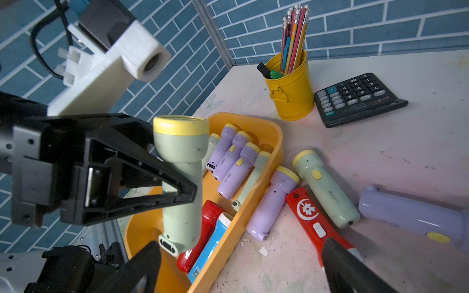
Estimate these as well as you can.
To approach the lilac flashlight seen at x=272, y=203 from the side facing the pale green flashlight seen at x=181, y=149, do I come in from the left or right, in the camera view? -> left
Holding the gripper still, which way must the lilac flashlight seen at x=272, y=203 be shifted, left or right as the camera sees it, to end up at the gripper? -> left
